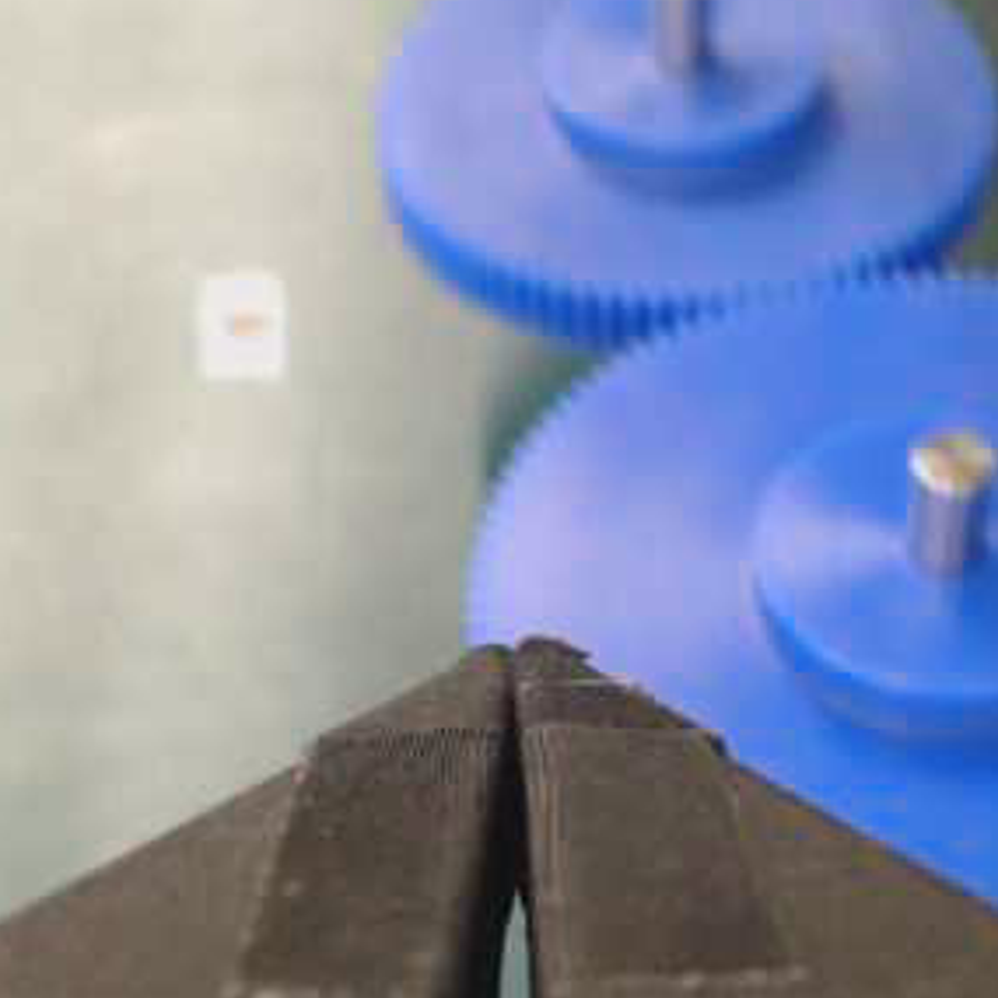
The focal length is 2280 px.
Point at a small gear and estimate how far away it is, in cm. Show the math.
Position in the image: (635, 134)
Opposite edges: (391, 195), (974, 44)
Size in pixels = √((974 - 391)² + (195 - 44)²) = 602 px
Actual size ≈ 12.2 cm
Depth = focal length × actual size / size in pixels = 2280 × 12.2 / 602 = 46.2 cm
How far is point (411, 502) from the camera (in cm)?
45.9
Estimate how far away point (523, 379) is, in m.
0.480
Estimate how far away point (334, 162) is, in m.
0.532
